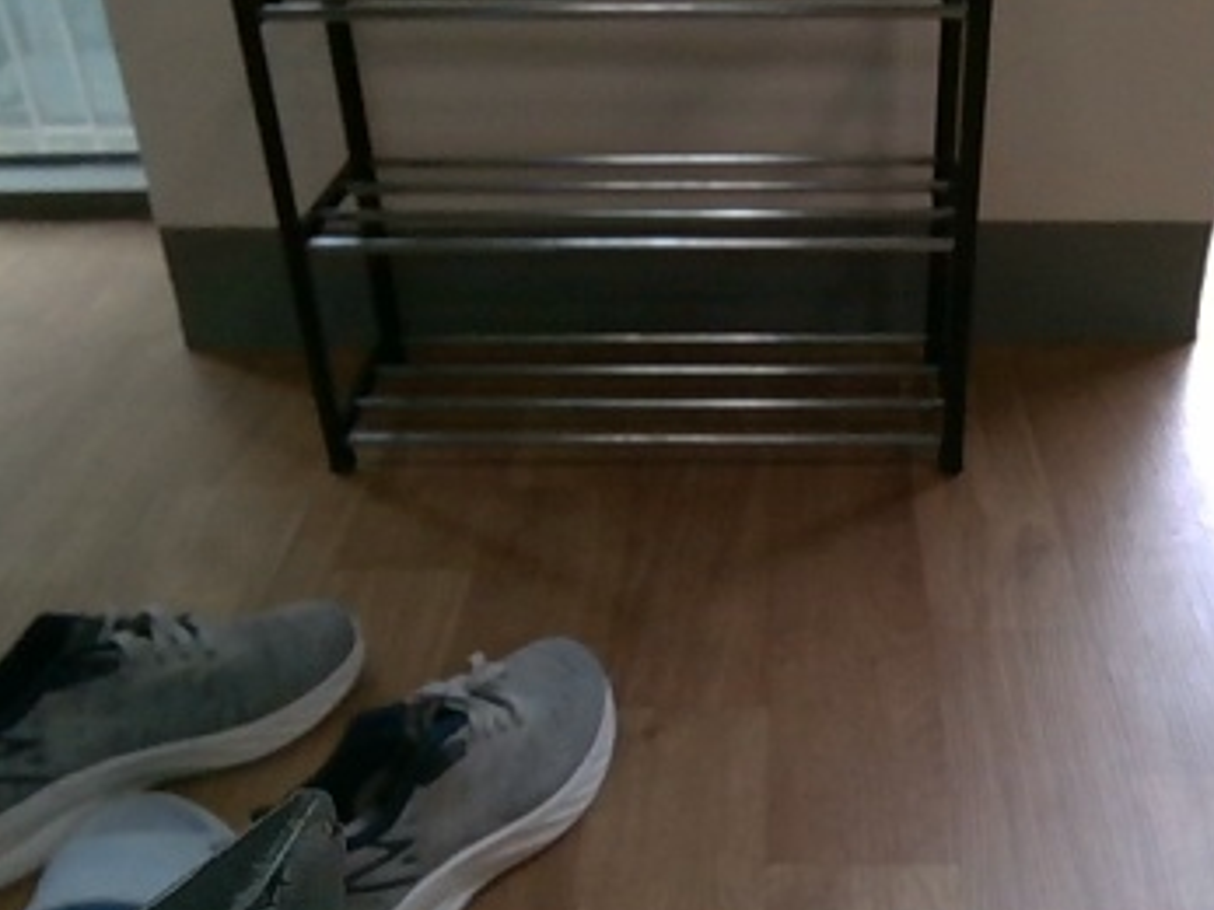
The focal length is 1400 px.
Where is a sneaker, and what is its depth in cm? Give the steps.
Location: (463, 778)
Endpoints: (350, 726), (496, 877)
Size in pixels = √((496 - 350)² + (877 - 726)²) = 210 px
True size ≈ 10.4 cm
Distance = focal length × true size / size in pixels = 1400 × 10.4 / 210 = 69.3 cm
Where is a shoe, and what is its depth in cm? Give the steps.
Location: (120, 705)
Endpoints: (70, 618), (148, 787)
Size in pixels = √((148 - 70)² + (787 - 618)²) = 186 px
True size ≈ 10.3 cm
Distance = focal length × true size / size in pixels = 1400 × 10.3 / 186 = 77.5 cm
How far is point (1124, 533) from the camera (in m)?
1.04
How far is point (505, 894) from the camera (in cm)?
73.9
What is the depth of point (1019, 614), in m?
0.95
